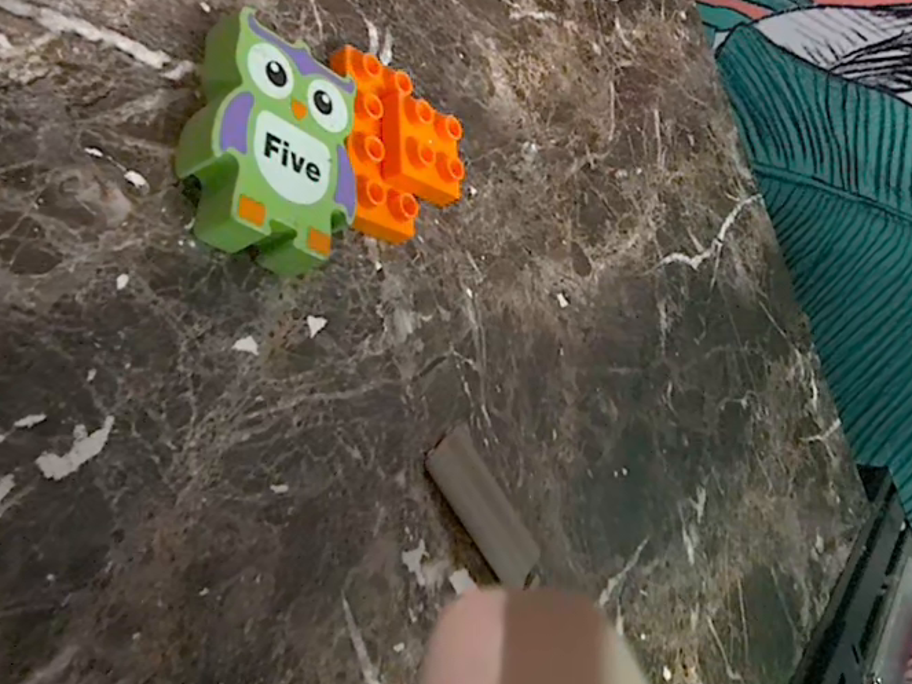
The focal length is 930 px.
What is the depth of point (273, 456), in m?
0.271
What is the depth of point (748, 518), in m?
0.520
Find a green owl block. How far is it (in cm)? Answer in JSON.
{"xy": [270, 150], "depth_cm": 28.1}
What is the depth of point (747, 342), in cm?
59.6
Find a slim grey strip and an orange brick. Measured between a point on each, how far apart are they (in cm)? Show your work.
Slim grey strip: at (483, 501), depth: about 34.1 cm
Orange brick: at (407, 150), depth: about 33.3 cm
Gap in the image plane: about 12.3 cm
Depth gap = 34.1 - 33.3 = 0.8 cm
Straight-line distance = sqrt(gap in the image plane^2 + depth gap^2) = sqrt(12.3^2 + 0.8^2) = 12.3 cm
